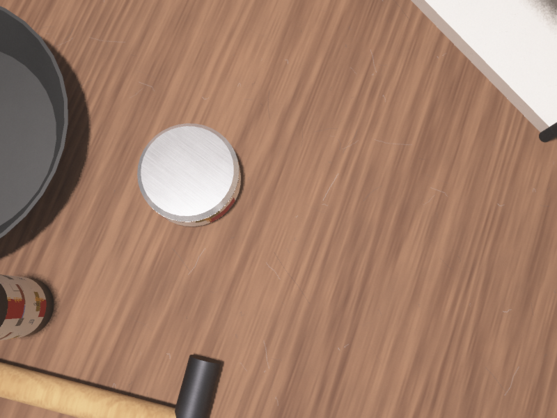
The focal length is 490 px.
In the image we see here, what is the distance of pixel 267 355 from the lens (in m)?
0.418

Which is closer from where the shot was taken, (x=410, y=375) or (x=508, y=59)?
(x=410, y=375)

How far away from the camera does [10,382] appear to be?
1.270 ft

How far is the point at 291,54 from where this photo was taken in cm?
46.9

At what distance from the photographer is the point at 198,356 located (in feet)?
1.340

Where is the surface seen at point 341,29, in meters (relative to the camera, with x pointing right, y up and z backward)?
(0.060, 0.172, -0.475)

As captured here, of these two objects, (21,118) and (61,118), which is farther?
(21,118)

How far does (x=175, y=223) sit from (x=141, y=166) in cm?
5.6

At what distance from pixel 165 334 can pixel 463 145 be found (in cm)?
31.4

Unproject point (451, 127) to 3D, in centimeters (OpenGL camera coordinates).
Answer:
(16.0, 7.6, -45.8)

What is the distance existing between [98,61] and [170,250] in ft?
0.633

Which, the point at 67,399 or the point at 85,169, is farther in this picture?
the point at 85,169

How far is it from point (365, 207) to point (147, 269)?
0.199 metres

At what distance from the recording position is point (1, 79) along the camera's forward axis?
1.497ft

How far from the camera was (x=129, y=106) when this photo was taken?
457mm

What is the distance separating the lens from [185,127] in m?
0.418

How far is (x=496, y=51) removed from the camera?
0.456 m
